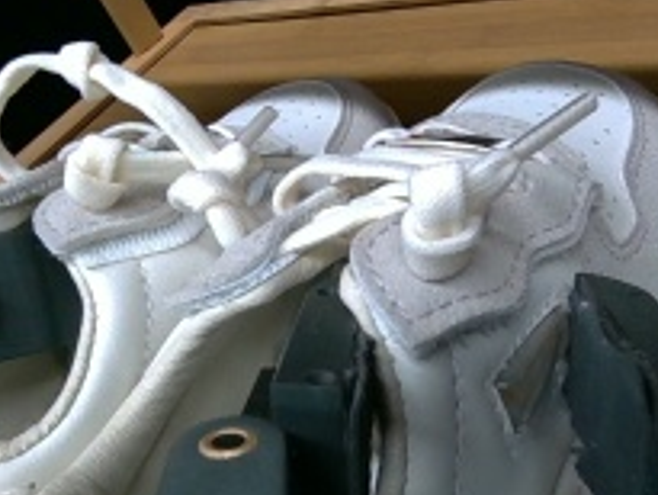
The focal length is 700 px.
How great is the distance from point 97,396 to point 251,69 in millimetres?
257

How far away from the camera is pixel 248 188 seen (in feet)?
0.499

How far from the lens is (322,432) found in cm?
7.4

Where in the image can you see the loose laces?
(219, 171)

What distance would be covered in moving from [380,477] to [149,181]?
0.281ft

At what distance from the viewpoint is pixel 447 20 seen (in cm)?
31.5

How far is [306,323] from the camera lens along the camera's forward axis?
0.289 feet

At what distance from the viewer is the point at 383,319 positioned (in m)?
0.086

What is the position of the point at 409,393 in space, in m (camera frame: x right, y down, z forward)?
(0.010, 0.018, 0.083)

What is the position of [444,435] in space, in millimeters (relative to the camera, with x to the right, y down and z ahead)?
(14, 23, 84)

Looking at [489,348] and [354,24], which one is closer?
[489,348]

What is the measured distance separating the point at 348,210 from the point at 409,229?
0.076 ft

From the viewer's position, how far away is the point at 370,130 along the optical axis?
180 millimetres

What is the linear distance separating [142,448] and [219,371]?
18mm

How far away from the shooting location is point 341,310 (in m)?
0.091

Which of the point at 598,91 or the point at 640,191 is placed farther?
the point at 598,91

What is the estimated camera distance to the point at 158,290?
0.435ft

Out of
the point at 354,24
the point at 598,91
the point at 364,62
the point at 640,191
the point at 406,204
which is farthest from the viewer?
the point at 354,24
